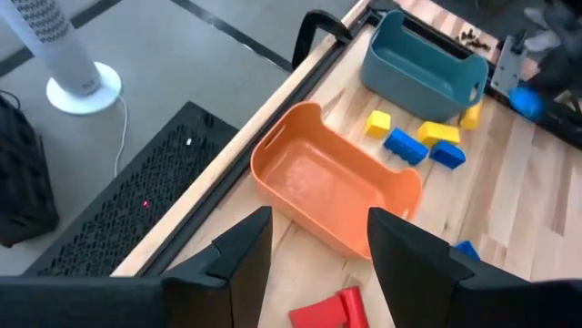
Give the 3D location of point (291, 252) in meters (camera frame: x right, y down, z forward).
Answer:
(-0.003, 0.115, 0.394)

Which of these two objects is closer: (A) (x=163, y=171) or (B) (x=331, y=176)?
(B) (x=331, y=176)

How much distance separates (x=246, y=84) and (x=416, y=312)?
61.88 inches

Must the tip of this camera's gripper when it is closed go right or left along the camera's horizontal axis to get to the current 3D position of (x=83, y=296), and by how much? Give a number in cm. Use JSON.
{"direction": "left", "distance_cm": 3.6}

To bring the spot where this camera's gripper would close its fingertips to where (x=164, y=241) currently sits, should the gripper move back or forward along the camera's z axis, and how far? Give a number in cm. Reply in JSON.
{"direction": "forward", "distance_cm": 24.3}

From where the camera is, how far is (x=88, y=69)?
1246 millimetres

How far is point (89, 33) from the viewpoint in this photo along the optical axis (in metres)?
1.491

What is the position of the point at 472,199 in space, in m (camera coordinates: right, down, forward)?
(0.297, 0.054, 0.486)

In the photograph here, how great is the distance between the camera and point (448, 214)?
18.28 inches

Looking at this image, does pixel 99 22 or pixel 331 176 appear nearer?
pixel 331 176

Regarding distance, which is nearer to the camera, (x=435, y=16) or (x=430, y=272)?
(x=430, y=272)

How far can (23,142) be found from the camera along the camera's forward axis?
43.01 inches

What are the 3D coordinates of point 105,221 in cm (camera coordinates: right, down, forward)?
(-39.3, 11.5, 61.2)

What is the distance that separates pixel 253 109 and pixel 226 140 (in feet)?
2.554

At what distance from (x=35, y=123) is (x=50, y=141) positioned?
11.8cm

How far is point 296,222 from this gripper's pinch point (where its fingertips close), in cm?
29.6

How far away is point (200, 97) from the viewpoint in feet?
4.803

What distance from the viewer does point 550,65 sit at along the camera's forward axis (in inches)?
19.96

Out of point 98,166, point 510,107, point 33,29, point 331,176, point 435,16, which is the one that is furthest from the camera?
point 98,166

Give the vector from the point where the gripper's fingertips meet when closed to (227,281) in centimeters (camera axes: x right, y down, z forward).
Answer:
(-2.3, 0.3, -5.3)

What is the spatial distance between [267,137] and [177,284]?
0.338 meters

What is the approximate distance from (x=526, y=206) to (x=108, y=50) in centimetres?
177.6

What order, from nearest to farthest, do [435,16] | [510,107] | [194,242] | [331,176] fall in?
1. [194,242]
2. [331,176]
3. [510,107]
4. [435,16]

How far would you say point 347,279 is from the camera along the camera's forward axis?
39.4cm

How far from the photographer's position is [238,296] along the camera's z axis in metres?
0.063

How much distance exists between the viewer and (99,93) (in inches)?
52.61

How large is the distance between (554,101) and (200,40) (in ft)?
5.128
